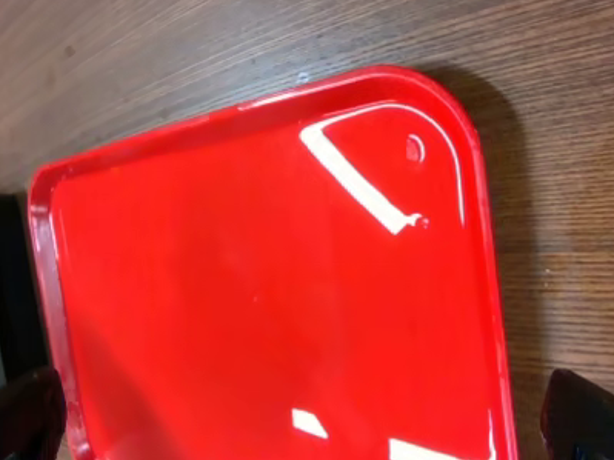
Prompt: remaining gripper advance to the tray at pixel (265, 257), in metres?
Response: 0.182 m.

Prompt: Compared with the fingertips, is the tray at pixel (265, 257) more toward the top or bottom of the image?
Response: Top.

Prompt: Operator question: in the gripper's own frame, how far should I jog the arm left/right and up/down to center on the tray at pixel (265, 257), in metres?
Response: Left: 0.023 m / down: 0.076 m.

